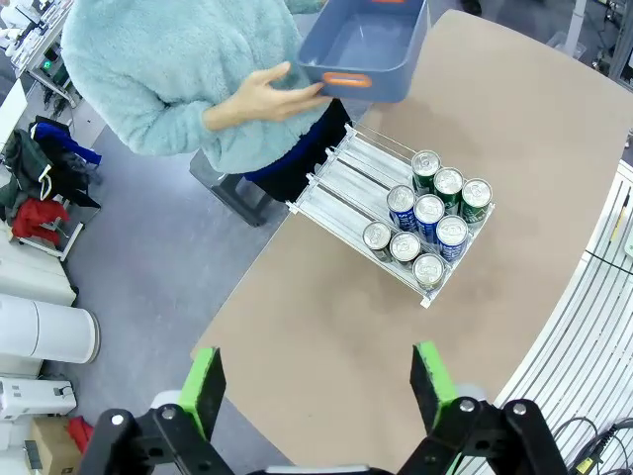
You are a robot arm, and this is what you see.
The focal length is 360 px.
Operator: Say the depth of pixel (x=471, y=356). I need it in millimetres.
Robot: Maybe 614 mm.
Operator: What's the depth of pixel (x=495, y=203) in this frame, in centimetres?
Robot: Pixel (x=495, y=203) sits about 67.1 cm away.
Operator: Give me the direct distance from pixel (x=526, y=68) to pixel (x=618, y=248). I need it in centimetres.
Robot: Around 50.5 cm, point to point.
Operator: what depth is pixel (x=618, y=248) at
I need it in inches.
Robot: That's 25.8 in.
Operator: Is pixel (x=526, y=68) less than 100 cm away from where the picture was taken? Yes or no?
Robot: Yes.
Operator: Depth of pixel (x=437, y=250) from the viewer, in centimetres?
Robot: Around 67.8 cm.
